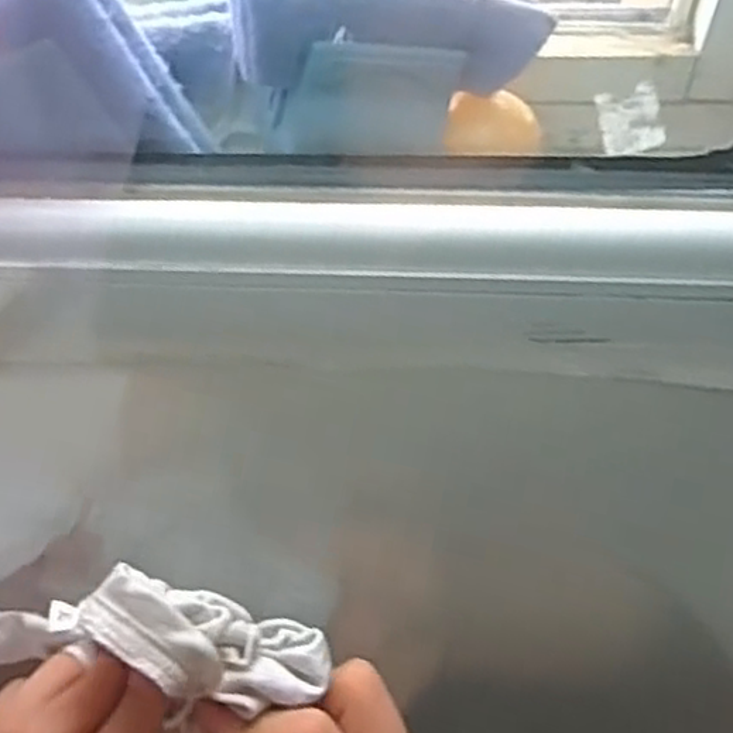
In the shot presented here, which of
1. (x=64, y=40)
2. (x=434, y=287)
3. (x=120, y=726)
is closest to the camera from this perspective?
(x=120, y=726)

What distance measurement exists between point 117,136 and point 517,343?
0.17 meters

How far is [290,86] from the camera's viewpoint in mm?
337

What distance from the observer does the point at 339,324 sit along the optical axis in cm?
35.2

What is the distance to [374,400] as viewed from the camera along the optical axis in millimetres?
360

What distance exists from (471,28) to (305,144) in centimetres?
7.5

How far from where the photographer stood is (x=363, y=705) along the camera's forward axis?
291 millimetres

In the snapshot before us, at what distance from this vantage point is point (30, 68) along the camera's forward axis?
320 millimetres

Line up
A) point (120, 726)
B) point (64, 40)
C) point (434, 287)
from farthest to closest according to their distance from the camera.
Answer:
point (434, 287), point (64, 40), point (120, 726)

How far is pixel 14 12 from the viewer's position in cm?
29.9

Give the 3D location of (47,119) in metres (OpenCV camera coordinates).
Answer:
(-0.122, -0.094, 0.337)

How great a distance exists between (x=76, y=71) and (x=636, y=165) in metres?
0.20

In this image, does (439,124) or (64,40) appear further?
(439,124)

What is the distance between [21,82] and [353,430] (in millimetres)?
180

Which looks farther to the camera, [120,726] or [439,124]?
[439,124]

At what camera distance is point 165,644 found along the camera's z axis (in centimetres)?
26.0

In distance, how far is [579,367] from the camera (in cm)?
35.7

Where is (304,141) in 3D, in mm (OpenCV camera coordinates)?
(-24, -86, 349)

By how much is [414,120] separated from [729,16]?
136mm

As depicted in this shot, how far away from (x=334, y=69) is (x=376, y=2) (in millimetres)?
29

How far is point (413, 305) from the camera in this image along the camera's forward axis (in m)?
0.35

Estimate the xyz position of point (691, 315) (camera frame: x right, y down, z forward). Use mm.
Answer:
(111, -19, 345)

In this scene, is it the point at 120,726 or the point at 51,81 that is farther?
the point at 51,81
